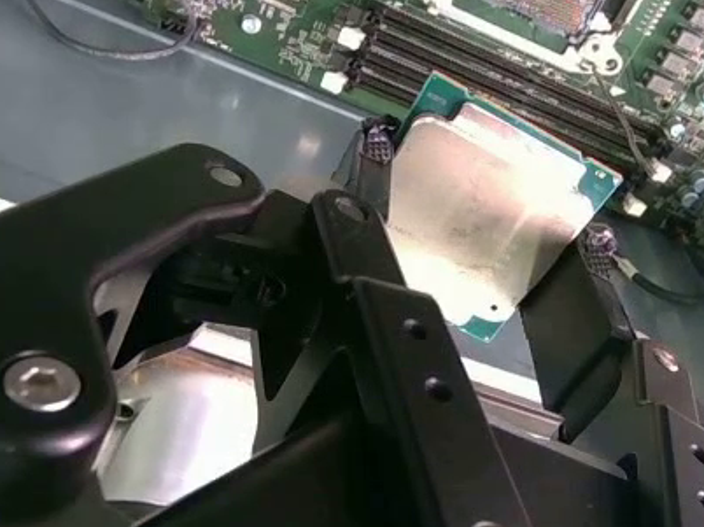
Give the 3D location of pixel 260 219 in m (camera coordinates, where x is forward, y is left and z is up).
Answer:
(0.111, 0.014, 0.007)

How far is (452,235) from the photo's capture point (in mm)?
147

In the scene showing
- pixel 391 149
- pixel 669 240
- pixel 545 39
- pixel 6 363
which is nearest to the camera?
pixel 6 363

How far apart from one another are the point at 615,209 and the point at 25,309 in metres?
0.30

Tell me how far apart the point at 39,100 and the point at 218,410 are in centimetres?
24.4

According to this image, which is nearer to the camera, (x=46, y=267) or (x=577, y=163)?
(x=46, y=267)

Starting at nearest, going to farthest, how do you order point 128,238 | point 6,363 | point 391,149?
point 6,363
point 128,238
point 391,149

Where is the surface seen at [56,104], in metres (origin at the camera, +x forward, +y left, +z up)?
(0.239, 0.097, 0.053)

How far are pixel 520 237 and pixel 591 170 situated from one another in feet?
0.08

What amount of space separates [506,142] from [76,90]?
0.557ft

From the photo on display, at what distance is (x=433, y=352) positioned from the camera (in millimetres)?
86

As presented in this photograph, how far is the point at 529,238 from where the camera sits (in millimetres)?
145

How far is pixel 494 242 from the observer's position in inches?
5.78

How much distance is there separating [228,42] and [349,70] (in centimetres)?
5.5

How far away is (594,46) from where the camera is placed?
0.28m

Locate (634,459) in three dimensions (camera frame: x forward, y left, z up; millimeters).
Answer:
(96, -41, -28)

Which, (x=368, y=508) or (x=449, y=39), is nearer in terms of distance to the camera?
(x=368, y=508)

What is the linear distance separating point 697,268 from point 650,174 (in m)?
0.05

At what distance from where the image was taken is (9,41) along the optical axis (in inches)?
10.11

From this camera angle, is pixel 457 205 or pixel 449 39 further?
pixel 449 39

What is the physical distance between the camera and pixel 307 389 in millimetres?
98

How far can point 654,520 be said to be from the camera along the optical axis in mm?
81

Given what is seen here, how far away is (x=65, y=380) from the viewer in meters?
0.07
